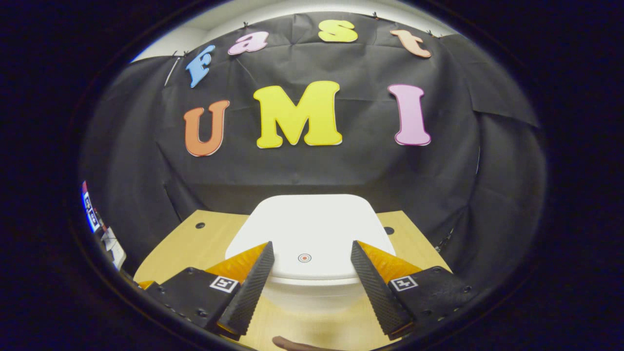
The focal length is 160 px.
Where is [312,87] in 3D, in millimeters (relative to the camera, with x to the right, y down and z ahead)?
(0, -413, 504)

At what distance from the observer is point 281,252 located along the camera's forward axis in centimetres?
15.7

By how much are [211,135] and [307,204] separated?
2.117 feet

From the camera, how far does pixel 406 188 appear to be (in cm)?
62.0

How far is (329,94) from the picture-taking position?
51.2cm

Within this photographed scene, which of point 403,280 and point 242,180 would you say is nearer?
point 403,280

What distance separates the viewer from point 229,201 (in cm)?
70.2

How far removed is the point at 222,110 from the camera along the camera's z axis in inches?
22.06

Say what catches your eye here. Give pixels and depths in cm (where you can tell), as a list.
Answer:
- white lid (312, 229)
- garbage bin (312, 292): 12.9 cm

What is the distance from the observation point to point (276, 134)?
589 mm

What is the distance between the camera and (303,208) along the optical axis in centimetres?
25.6

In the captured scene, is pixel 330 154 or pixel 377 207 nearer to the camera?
pixel 330 154

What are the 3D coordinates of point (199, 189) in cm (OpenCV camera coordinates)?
(-62.2, 5.6, 68.7)

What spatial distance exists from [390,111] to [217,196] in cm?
91.8

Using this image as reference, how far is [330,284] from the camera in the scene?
0.379 ft

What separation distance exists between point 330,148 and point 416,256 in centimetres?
57.2

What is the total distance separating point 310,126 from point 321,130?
4.6cm

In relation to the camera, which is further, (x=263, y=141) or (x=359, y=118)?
(x=263, y=141)
